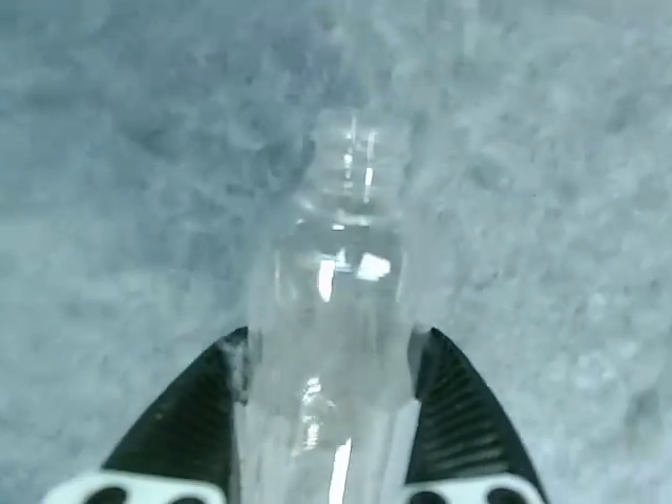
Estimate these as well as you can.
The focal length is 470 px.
The camera depth at the spot at pixel (428, 378) is 0.104 meters.
The camera depth at the spot at pixel (172, 424) is 0.086 meters.
The camera depth at the spot at pixel (363, 66) is 0.108 meters.
The camera depth at the spot at pixel (7, 358) is 0.143 meters.
The camera depth at the spot at pixel (639, 379) is 0.138 meters.
The camera depth at the spot at pixel (87, 215) is 0.124 meters.
The distance from the camera to the spot at pixel (138, 285) is 0.131 meters.
